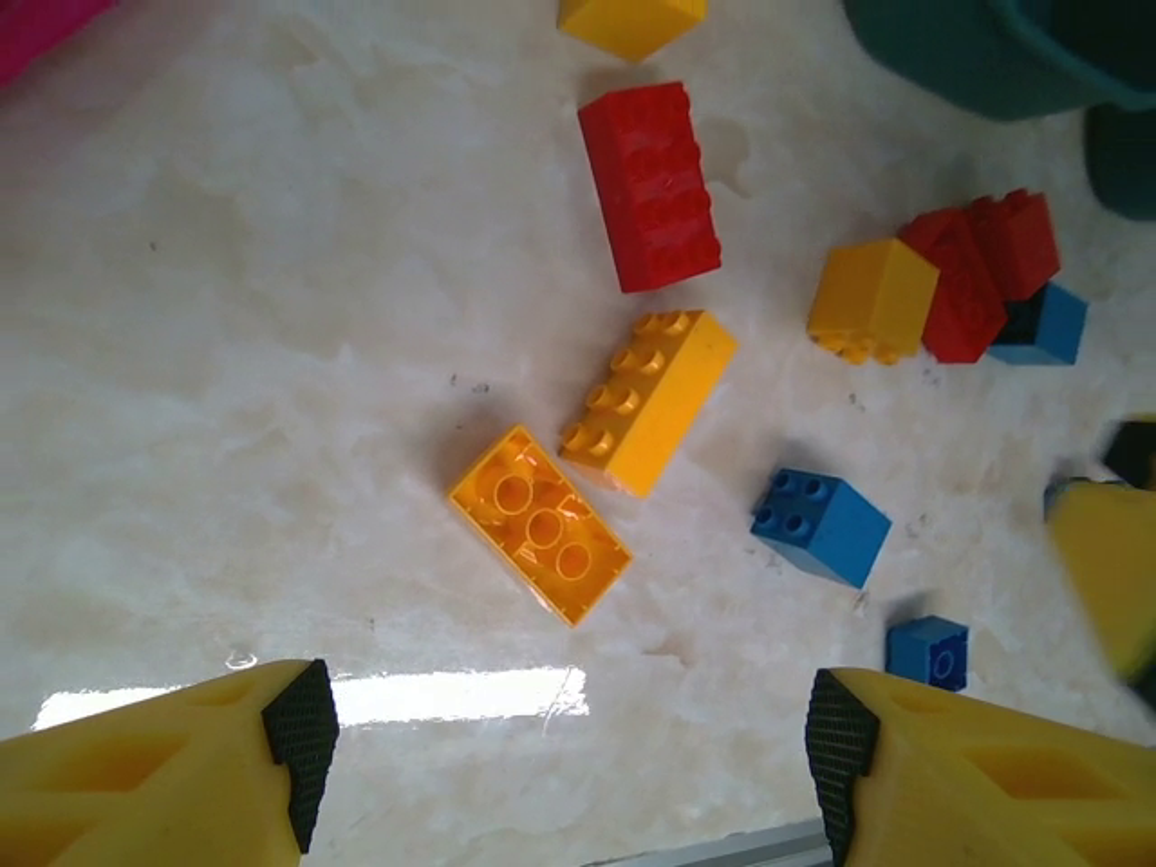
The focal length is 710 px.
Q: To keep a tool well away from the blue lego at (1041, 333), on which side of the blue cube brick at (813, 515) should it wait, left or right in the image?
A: Left
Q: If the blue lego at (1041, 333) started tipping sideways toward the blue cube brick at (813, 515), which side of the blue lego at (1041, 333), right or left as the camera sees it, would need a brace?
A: Left
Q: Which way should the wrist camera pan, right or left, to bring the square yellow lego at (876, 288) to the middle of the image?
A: Right
